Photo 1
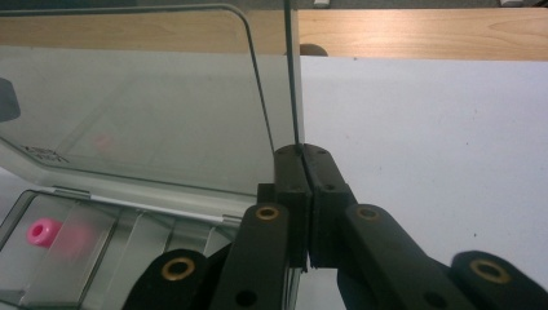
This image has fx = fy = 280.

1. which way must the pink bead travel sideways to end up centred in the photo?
right
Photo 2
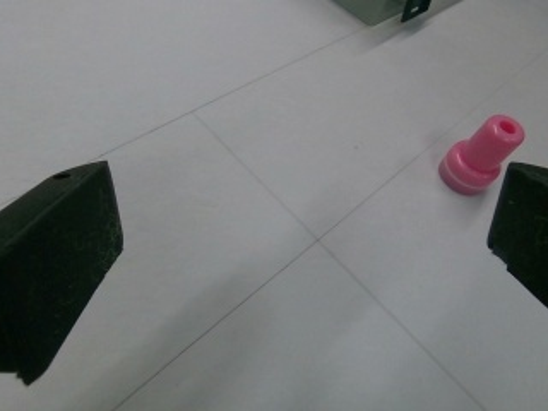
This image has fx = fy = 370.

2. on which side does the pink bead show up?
right
